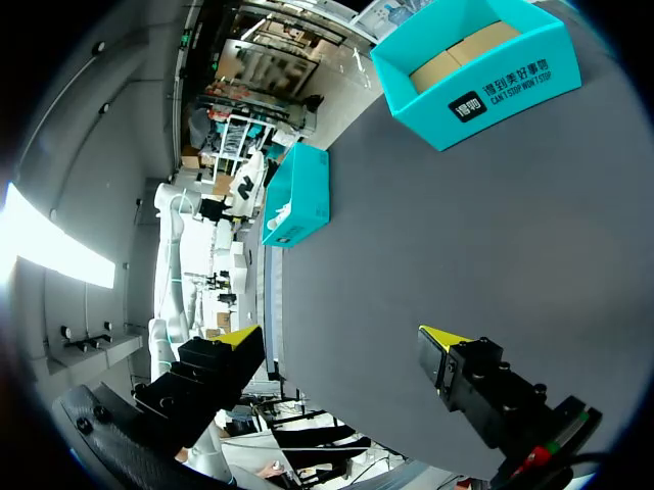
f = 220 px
Point <489, 314> lies at roughly 0.9 feet from the camera.
Point <271, 287> lies at roughly 4.3 feet from the camera.
Point <482, 267> lies at roughly 0.9 feet from the camera.
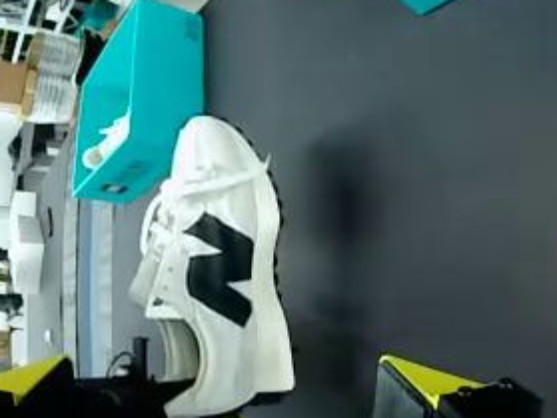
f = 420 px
Point <120, 91> lies at roughly 3.2 feet from the camera.
Point <334, 65> lies at roughly 1.6 feet from the camera.
Point <512, 135> lies at roughly 1.0 feet from the camera.
